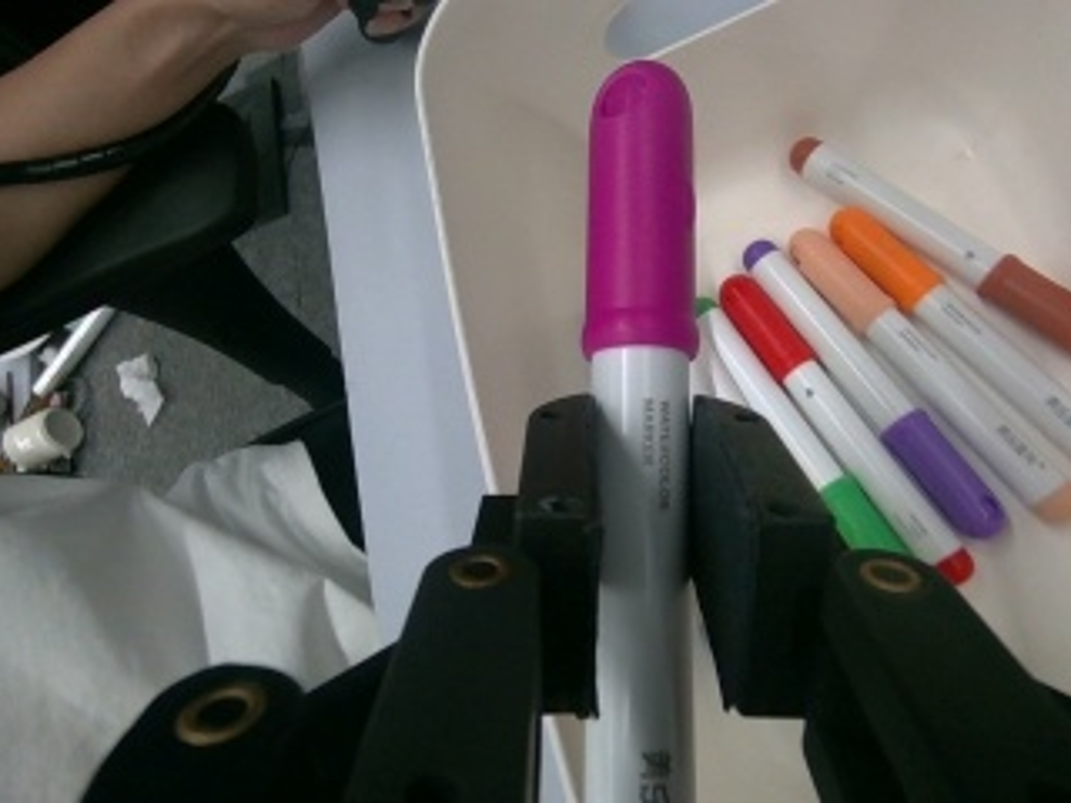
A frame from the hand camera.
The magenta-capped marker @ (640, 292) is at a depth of 110 mm.
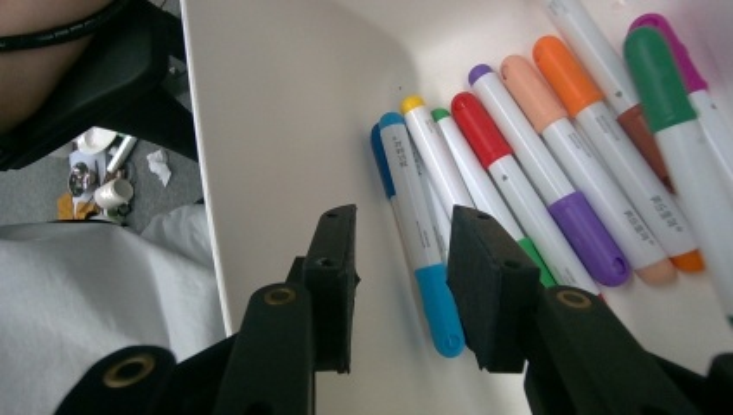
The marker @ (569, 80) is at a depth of 187 mm.
